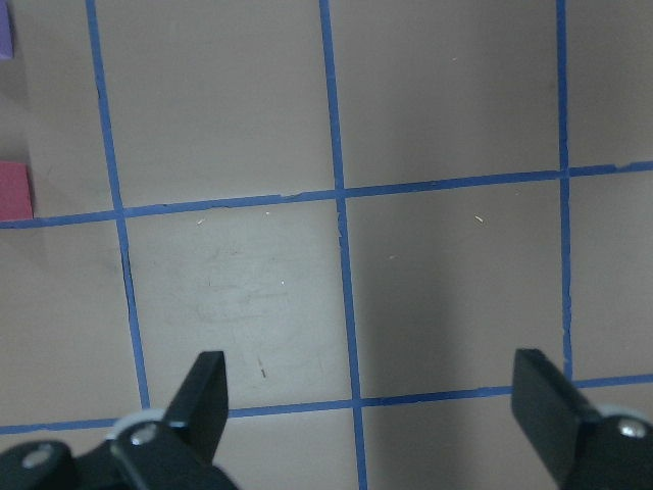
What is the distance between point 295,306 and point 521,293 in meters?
0.251

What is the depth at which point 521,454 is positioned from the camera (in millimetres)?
553

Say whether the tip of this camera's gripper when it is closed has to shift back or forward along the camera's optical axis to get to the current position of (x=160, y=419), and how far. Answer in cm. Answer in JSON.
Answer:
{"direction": "back", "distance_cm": 4.9}

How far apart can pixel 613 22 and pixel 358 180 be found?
0.307 m

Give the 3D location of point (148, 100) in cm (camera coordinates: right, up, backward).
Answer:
(-19.5, 15.0, -50.0)

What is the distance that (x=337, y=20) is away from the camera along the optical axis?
0.489 meters

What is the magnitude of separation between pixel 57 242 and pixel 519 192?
19.84 inches

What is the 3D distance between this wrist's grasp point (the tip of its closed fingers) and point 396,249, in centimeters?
36.7

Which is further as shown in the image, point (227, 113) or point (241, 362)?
point (241, 362)

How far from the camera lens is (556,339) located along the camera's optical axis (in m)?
0.534

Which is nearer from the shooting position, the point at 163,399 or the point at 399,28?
the point at 399,28

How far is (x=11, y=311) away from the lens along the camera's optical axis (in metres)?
0.530

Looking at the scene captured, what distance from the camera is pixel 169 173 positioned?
1.674 feet

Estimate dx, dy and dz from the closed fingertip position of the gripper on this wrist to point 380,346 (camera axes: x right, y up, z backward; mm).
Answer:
(39, -77, -376)

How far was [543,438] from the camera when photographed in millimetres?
123

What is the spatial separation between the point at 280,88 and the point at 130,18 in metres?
0.168

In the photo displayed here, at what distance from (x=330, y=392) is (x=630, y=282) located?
1.165 ft

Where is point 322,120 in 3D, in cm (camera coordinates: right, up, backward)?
(-1.2, 12.9, -50.3)

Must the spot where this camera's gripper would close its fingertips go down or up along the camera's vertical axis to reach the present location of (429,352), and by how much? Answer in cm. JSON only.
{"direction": "down", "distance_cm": 8.4}

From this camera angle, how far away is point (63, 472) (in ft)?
0.302

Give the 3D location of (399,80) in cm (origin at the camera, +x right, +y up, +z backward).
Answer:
(6.7, 17.0, -49.7)

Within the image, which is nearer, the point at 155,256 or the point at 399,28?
the point at 399,28

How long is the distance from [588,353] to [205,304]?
432 mm

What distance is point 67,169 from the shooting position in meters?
0.510

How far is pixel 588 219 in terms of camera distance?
1.694 feet
